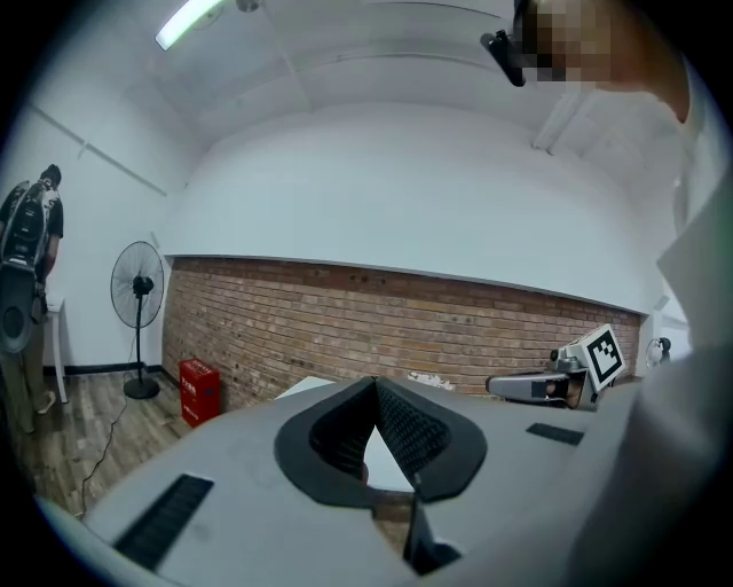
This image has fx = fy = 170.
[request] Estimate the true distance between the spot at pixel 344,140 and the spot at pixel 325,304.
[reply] I'd say 128.9 centimetres.
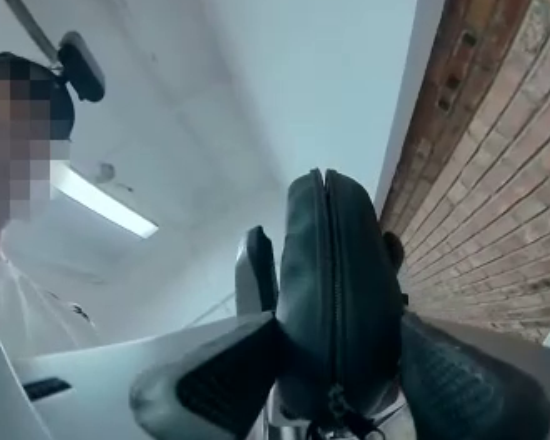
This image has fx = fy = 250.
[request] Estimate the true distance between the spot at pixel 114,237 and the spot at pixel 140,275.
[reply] I'd say 67.4 centimetres.
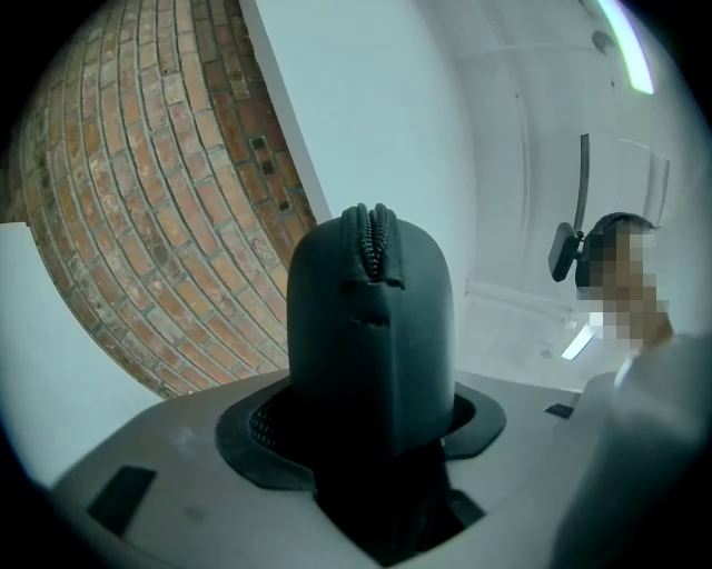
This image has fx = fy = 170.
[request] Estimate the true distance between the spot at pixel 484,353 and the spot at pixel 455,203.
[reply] I'd say 262.3 centimetres.
